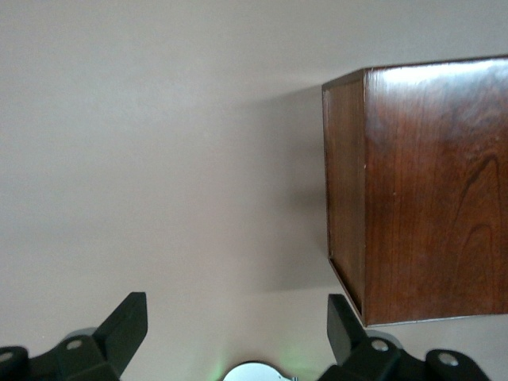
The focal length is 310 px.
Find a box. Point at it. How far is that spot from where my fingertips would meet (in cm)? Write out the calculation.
Where the fingertips would meet: pixel (237, 310), depth ~ 16.4 cm
Box: pixel (429, 190), depth ~ 38.3 cm
Forward = object depth - fingertip depth = 38.3 - 16.4 = 21.9 cm
Right of the fingertips ~ 22.7 cm
Down from the fingertips ~ -6.6 cm
Total distance = sqrt(forward**2 + right**2 + down**2) = sqrt(21.9**2 + 22.7**2 + (-6.6)**2) = 32.2 cm
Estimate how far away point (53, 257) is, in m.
0.626
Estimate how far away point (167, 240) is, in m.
0.622
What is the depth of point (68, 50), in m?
0.531
